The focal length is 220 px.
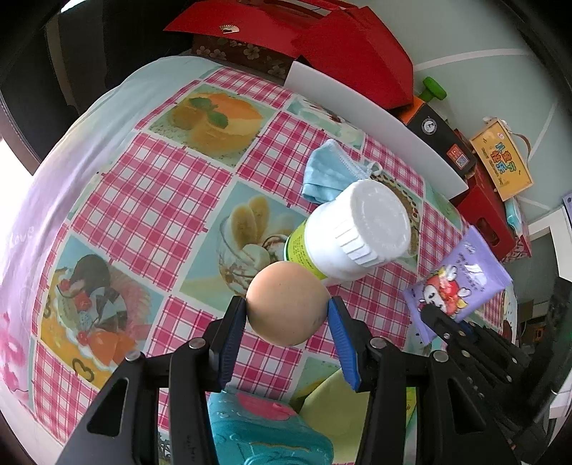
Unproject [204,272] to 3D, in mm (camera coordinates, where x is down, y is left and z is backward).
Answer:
(22, 66, -172)

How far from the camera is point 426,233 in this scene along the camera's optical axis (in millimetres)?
271

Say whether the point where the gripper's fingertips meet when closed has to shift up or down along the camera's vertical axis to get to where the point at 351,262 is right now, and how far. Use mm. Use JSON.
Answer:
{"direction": "up", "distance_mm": 26}

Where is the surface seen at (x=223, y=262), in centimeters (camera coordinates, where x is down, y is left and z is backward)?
(1.4, 5.2, -18.0)

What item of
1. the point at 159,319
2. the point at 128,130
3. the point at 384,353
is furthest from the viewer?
the point at 128,130

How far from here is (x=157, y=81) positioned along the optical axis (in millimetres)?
205

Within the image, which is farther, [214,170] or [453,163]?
[453,163]

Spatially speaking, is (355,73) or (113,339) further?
(355,73)

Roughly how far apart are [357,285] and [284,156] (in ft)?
0.519

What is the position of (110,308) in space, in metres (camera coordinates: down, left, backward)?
(0.052, 0.144, -0.133)

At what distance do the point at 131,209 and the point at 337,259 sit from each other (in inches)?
6.99

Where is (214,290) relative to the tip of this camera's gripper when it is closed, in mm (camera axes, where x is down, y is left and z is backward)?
(2, 58, -40)

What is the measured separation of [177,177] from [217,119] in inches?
3.54

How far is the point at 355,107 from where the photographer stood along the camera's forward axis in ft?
0.976

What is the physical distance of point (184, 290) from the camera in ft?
0.534

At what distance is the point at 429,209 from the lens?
286mm

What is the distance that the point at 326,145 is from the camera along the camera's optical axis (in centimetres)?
22.1

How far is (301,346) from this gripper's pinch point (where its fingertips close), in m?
0.073

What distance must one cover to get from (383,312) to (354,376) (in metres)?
0.168

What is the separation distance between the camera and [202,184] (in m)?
0.191

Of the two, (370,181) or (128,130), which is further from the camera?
(128,130)

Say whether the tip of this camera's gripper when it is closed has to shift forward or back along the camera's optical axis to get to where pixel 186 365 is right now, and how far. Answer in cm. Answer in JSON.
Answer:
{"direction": "back", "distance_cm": 6.6}

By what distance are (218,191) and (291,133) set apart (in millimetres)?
120

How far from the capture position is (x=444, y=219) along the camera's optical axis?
11.62 inches

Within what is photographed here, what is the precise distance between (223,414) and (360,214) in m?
0.129

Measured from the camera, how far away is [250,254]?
7.48 inches

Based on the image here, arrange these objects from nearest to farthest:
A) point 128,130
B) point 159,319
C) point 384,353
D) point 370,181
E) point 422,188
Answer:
point 384,353, point 370,181, point 159,319, point 128,130, point 422,188
